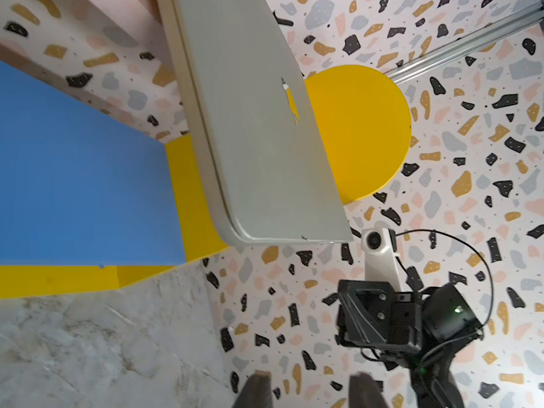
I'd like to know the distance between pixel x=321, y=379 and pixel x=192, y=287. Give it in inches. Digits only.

14.4

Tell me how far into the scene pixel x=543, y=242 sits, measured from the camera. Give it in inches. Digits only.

25.9

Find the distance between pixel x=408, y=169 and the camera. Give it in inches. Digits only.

30.3

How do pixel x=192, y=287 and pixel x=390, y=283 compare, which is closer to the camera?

pixel x=390, y=283

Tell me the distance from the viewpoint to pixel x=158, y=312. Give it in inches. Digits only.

26.4

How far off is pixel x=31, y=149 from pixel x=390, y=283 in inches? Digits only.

15.8

